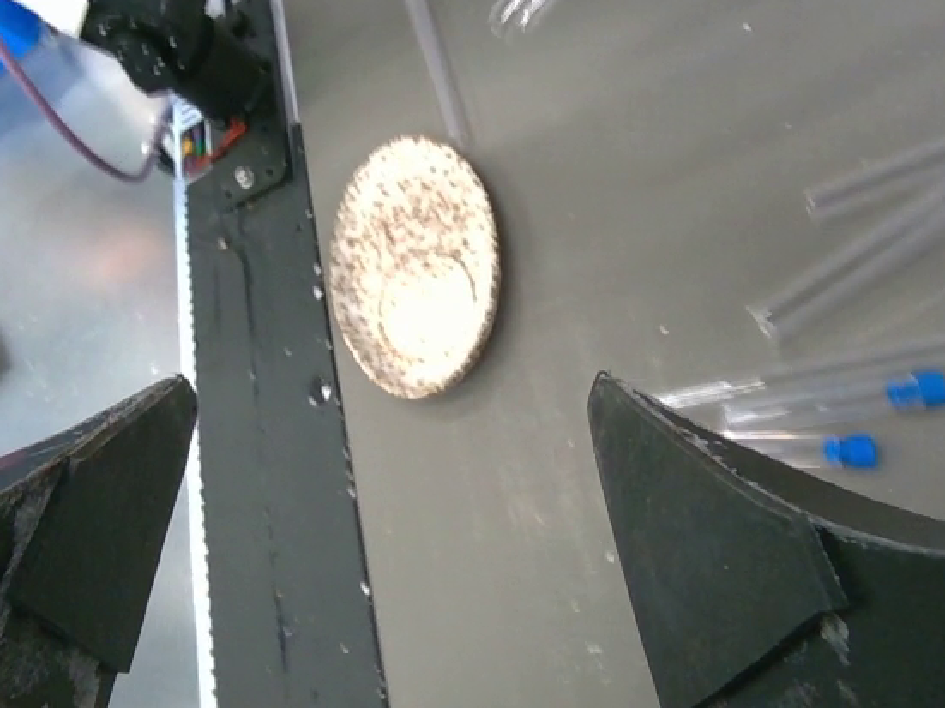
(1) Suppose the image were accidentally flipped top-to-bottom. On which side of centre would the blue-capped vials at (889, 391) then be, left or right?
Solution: Right
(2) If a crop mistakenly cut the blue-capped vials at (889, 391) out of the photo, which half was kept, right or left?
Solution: Left
